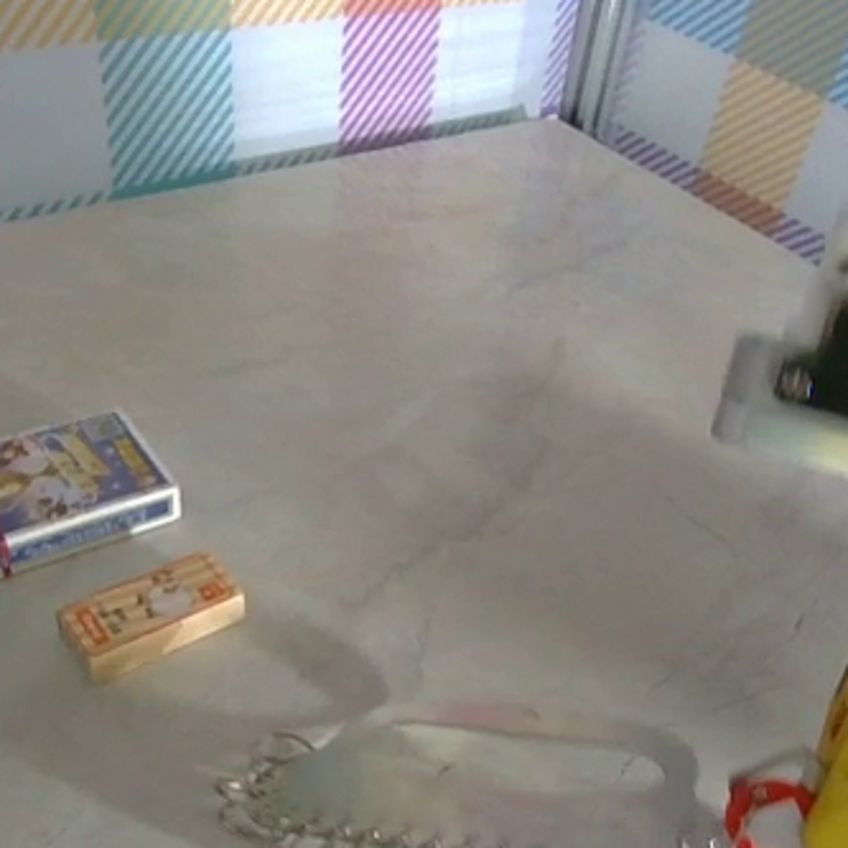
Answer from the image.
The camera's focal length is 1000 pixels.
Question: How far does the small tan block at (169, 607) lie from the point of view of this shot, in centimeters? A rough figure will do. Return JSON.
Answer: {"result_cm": 36}

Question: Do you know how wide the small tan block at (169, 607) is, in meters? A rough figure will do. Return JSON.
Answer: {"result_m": 0.03}

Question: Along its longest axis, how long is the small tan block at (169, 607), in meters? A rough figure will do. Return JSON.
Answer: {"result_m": 0.06}

